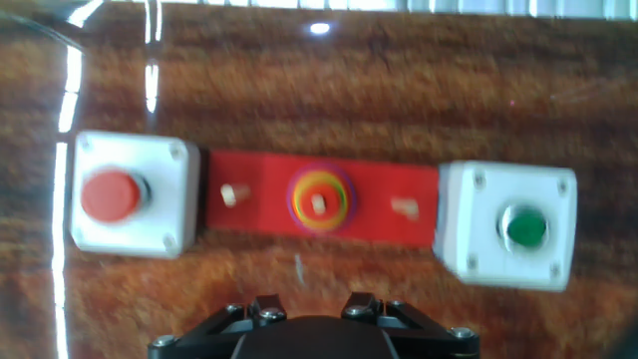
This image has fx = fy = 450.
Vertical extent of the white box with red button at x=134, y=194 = 10 centimeters
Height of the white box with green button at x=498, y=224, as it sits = 9 centimeters
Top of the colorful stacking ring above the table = 7 centimeters
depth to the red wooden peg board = 35 centimeters
